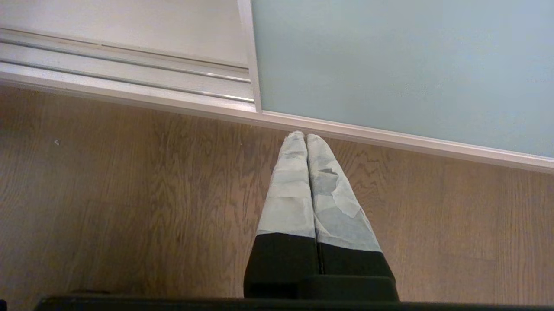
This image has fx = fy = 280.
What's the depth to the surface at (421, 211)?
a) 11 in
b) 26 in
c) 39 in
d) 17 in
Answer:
b
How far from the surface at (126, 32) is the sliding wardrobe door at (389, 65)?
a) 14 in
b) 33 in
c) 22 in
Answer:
c
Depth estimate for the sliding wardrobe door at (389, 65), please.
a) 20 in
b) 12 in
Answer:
b
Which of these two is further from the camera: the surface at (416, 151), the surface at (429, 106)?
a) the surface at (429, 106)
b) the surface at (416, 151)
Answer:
b
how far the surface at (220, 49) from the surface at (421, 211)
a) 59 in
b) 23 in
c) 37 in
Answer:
b
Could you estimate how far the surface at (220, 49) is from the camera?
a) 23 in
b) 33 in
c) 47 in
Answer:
a
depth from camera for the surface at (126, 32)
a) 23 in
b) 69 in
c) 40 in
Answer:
a
